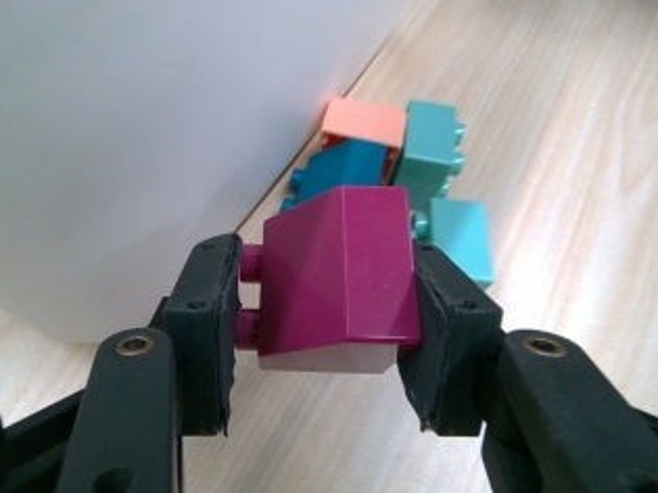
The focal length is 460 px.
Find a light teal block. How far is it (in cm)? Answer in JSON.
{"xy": [431, 161], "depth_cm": 16.9}
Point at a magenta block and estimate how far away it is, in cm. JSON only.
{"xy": [339, 293], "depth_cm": 8.8}
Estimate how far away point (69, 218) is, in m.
0.10
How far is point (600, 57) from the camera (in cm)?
24.8
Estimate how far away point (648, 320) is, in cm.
17.2
